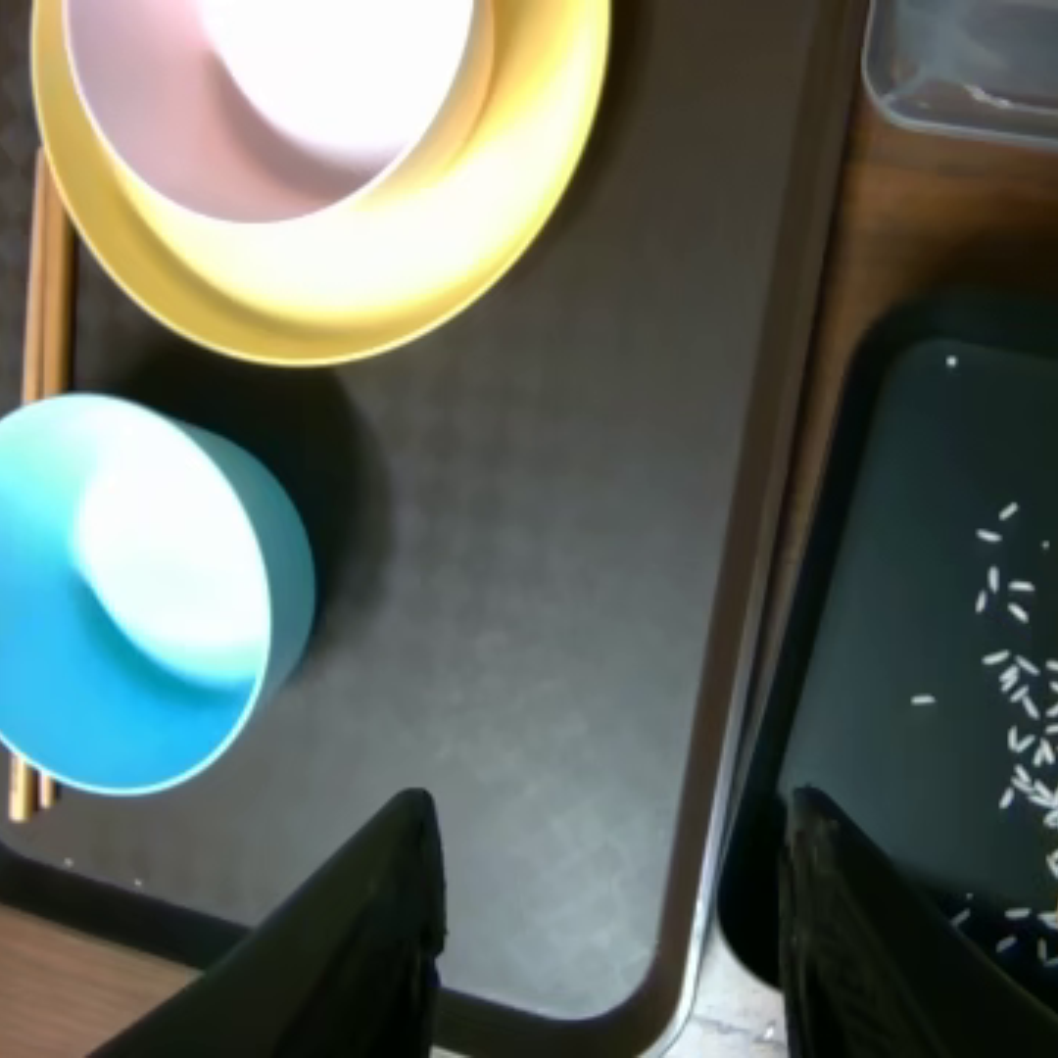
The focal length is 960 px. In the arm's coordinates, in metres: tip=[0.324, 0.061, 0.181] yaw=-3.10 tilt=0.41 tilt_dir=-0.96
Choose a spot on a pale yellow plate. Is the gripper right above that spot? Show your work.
Pale yellow plate: at (310, 292)
Where the gripper would land: (750, 593)
Error right in the picture ≈ -0.138 m
Error up in the picture ≈ 0.089 m
Picture right, in the arm's axes = (cos(yaw), sin(yaw)) = (cos(-3.10), sin(-3.10)) = (-0.999, -0.042)
Picture up, in the arm's axes = (-sin(yaw), cos(yaw)) = (0.042, -0.999)
Move = error right × picture right + error up × picture up = -0.138 × (-0.999, -0.042) + 0.089 × (0.042, -0.999) = (0.142, -0.083) m
Target = tip + move = (0.324, 0.061) + (0.142, -0.083) = (0.466, -0.022) m
Distance to move = √(0.142² + (-0.083)²) = 0.164 m
Lined up (within 0.02 m)? 0.164 ≥ 0.02, so no
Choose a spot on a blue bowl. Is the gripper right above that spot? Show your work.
Blue bowl: at (121, 559)
Where the gripper would land: (750, 593)
Error right in the picture ≈ -0.215 m
Error up in the picture ≈ 0.001 m
Picture right, in the arm's axes = (cos(yaw), sin(yaw)) = (cos(-3.10), sin(-3.10)) = (-0.999, -0.042)
Picture up, in the arm's axes = (-sin(yaw), cos(yaw)) = (0.042, -0.999)
Move = error right × picture right + error up × picture up = -0.215 × (-0.999, -0.042) + 0.001 × (0.042, -0.999) = (0.215, 0.008) m
Target = tip + move = (0.324, 0.061) + (0.215, 0.008) = (0.539, 0.069) m
Distance to move = √(0.215² + 0.008²) = 0.215 m
Lined up (within 0.02 m)? 0.215 ≥ 0.02, so no
